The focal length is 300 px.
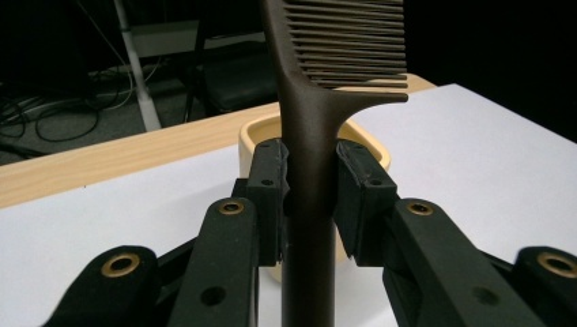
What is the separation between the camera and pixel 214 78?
96.0cm

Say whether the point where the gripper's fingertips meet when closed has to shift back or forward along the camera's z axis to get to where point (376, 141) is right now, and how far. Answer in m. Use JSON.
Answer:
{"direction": "forward", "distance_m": 0.091}

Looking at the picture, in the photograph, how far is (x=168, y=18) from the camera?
1.56 m

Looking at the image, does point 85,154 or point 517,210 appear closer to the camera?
point 517,210

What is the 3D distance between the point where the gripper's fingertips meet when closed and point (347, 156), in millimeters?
18

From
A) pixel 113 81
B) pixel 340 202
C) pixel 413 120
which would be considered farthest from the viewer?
pixel 113 81

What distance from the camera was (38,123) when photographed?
143.1 cm

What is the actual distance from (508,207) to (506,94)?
3.009 ft

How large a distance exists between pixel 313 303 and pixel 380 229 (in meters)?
0.04

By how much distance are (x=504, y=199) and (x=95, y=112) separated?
5.763 feet

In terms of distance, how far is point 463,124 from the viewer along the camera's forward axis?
43.6 cm

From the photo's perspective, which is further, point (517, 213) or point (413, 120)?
point (413, 120)

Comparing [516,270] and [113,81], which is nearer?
[516,270]

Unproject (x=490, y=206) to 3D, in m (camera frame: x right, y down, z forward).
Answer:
(0.218, 0.046, 0.317)

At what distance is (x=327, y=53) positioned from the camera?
0.350 ft

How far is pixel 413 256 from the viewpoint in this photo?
0.06 metres

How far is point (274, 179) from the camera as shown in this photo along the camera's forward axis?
0.263ft

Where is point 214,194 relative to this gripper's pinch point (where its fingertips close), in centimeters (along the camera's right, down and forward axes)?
(-8.6, 2.9, 19.2)

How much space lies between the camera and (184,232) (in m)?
0.27

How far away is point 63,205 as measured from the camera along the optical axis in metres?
0.28

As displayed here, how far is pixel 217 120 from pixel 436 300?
1.364 ft

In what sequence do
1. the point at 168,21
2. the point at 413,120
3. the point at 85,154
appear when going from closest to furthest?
the point at 85,154, the point at 413,120, the point at 168,21

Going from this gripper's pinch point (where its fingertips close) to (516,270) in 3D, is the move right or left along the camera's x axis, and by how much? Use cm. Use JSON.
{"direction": "right", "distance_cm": 3.8}

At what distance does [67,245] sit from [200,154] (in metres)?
0.15

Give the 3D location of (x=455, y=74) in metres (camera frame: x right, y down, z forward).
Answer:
(0.679, -0.364, 1.198)

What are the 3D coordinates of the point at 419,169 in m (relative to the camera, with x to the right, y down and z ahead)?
(0.157, 0.007, 0.354)

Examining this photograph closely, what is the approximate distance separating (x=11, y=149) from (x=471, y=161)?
5.435 feet
